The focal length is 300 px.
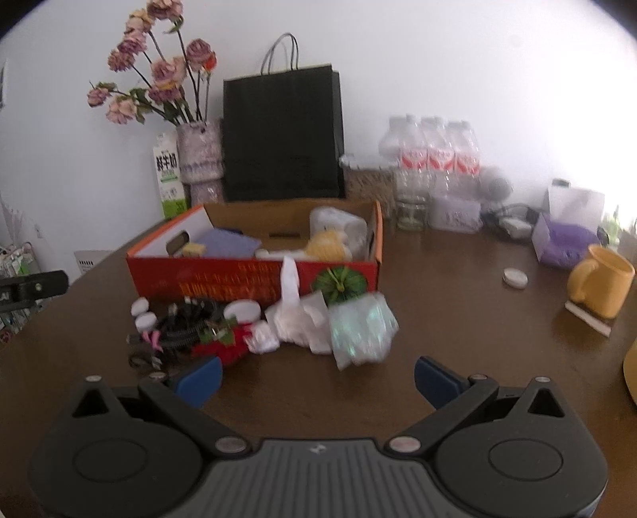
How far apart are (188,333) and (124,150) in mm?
844

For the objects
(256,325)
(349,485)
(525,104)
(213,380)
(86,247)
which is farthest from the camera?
(86,247)

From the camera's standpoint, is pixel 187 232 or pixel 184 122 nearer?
pixel 187 232

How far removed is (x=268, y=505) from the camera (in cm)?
3.9

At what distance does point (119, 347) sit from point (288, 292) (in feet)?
0.721

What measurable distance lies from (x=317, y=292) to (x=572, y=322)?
344 mm

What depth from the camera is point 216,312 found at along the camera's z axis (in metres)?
0.309

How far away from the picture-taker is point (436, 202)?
0.536 m

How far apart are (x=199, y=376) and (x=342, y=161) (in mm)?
543

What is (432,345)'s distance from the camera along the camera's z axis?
28.4 centimetres

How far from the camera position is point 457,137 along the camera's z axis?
0.543 meters

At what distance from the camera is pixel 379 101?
22.13 inches

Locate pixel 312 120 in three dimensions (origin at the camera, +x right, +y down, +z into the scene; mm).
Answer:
(-13, -328, 516)

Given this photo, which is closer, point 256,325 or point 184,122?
point 256,325

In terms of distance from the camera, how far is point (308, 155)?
0.557 m

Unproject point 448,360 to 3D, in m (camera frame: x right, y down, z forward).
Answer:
(0.126, 0.071, 0.263)

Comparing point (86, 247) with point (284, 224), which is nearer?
point (284, 224)

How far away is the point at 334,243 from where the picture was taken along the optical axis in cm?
35.1

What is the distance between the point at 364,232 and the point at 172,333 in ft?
0.956

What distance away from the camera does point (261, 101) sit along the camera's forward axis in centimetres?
52.3

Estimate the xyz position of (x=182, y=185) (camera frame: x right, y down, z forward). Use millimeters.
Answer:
(-353, -263, 674)

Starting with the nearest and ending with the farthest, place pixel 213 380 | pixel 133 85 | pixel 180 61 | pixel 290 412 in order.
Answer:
pixel 213 380 < pixel 290 412 < pixel 180 61 < pixel 133 85

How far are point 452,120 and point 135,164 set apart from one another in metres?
0.916
